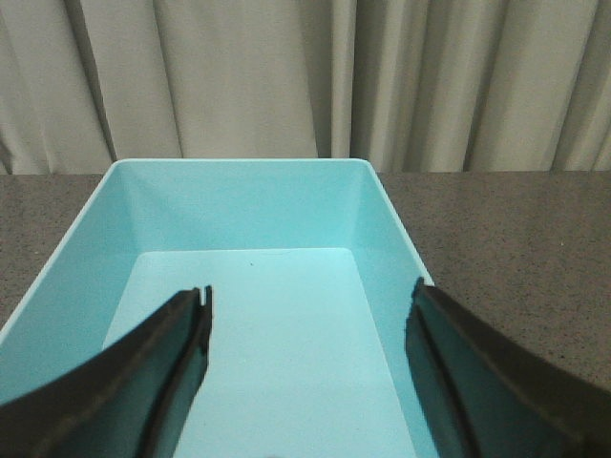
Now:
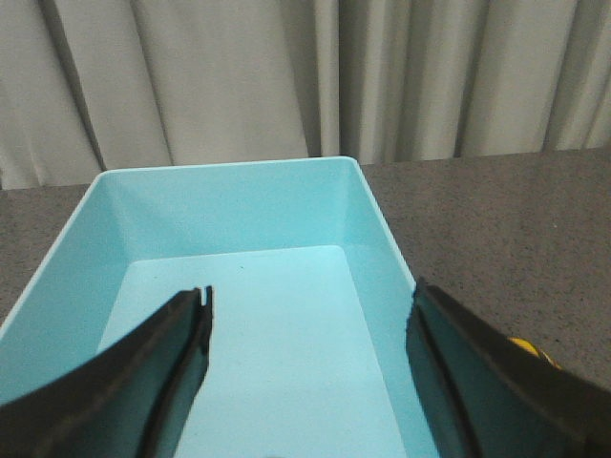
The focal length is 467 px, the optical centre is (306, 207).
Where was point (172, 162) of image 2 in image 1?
[183, 156]
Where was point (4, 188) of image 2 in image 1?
[14, 173]
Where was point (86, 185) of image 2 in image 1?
[96, 174]
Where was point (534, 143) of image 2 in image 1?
[543, 162]
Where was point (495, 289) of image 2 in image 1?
[501, 302]
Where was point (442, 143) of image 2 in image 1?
[452, 156]
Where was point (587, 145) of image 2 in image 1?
[596, 167]
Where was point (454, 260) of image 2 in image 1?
[462, 271]
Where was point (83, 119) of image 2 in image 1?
[97, 109]
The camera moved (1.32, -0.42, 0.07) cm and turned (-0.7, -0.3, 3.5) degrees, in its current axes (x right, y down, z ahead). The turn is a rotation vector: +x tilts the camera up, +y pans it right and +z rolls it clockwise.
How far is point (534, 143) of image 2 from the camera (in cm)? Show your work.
Match in image 1: (543, 162)
Lens distortion: small
Corrected for the turn = (543, 162) rotated by (0.7, 0.3, -3.5) degrees = (543, 142)
Disparity in x = 543 - 534 = 9 px, too small to triangulate
Depth by eye ≈ 69.4 cm
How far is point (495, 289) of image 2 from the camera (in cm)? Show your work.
Match in image 1: (501, 302)
Lens distortion: small
Corrected for the turn = (501, 302) rotated by (0.7, 0.3, -3.5) degrees = (509, 284)
Disparity in x = 509 - 495 = 14 px
Pixels from centre = 509 - 306 = 203 px
Depth = (focal length · move right - pixels from centre · move ahead) / disparity = (467 · 1.32 - 203 · 0.07) / 14 = (616.44 - 14.21) / 14 = 602.23 / 14 = 43.0 cm
